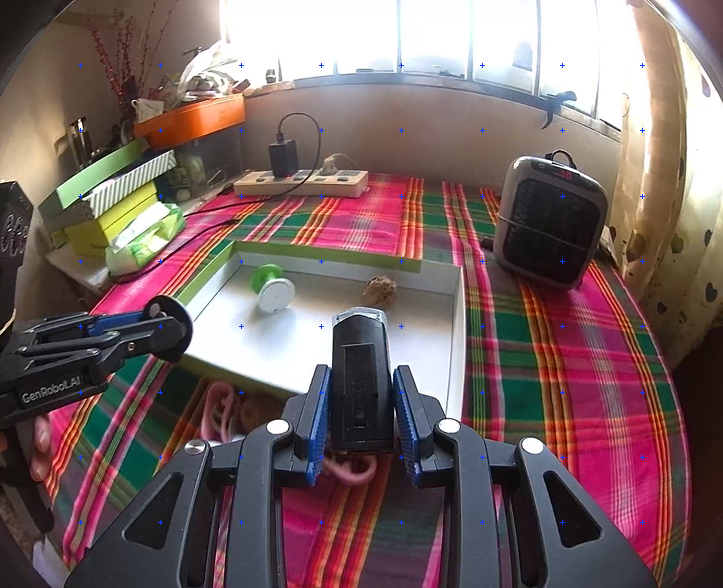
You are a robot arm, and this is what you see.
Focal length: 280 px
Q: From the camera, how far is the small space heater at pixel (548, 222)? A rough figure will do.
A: The small space heater at pixel (548, 222) sits about 9 in away.
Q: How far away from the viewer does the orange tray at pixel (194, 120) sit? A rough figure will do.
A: The camera is 15 in from the orange tray at pixel (194, 120).
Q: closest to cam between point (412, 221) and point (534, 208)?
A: Point (534, 208) is closer to the camera.
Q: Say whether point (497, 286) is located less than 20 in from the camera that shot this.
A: Yep
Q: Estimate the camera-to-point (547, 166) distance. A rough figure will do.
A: I'd estimate 8 in.
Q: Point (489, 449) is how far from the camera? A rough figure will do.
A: That's 3 in.
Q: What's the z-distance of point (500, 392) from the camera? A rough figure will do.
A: Point (500, 392) sits about 7 in away.
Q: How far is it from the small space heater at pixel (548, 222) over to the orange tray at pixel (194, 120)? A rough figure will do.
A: approx 24 in
